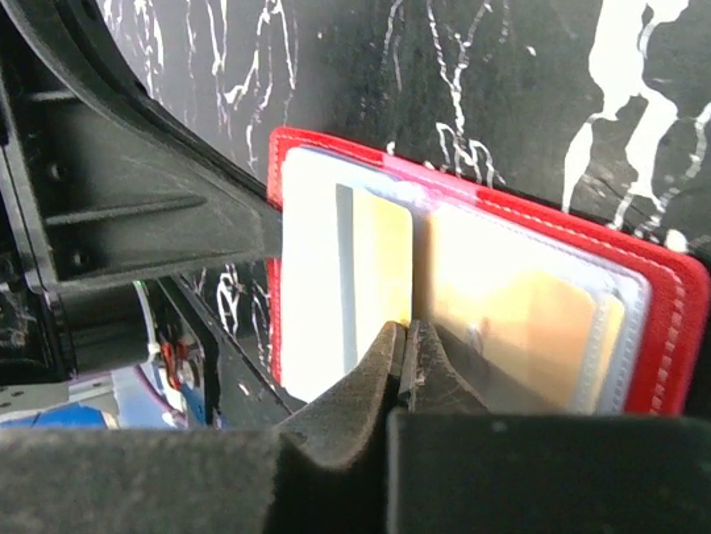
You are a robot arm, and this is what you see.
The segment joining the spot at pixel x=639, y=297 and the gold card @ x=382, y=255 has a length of 7.8 cm.
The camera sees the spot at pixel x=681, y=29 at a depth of 9.0 cm.
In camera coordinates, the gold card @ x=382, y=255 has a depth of 16.4 cm.
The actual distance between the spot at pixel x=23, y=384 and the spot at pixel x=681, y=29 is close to 38.4 cm.
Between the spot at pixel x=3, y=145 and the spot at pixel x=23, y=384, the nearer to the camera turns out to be the spot at pixel x=3, y=145.
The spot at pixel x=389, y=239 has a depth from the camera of 16.0 cm.
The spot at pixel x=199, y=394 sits 38.4 cm from the camera.
